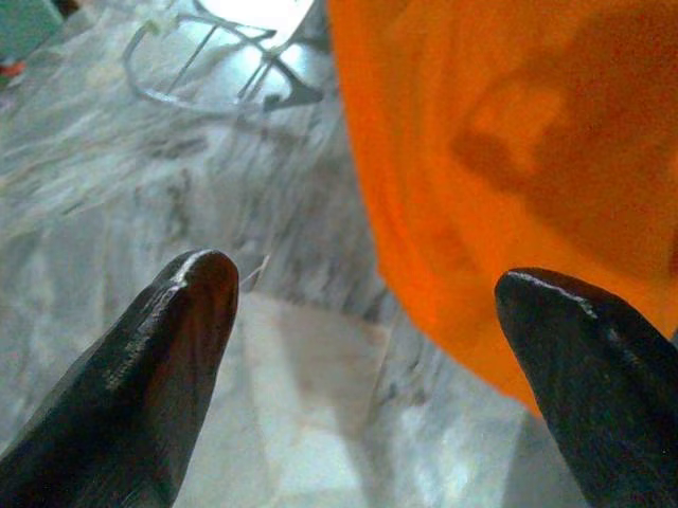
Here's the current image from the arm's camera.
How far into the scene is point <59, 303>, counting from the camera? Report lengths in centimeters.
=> Approx. 94 cm
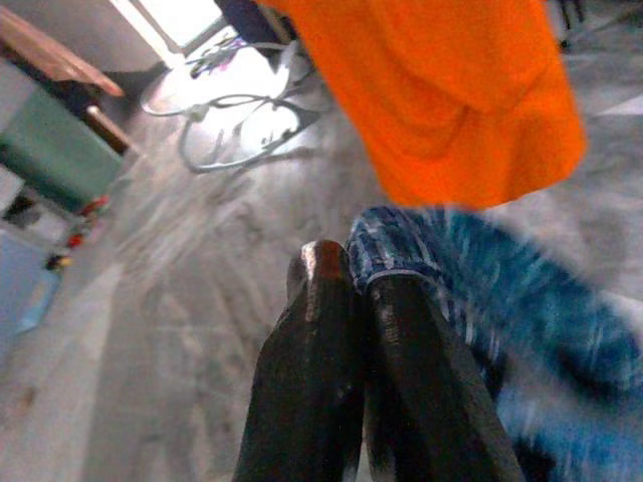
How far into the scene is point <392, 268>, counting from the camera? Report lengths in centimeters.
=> Approx. 8 cm
